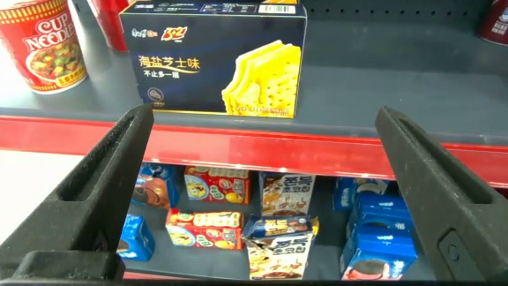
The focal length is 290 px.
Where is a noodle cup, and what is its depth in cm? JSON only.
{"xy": [34, 26], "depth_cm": 30.8}
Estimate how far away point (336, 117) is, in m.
0.315
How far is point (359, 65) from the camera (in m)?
0.403
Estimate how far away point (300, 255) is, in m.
0.541
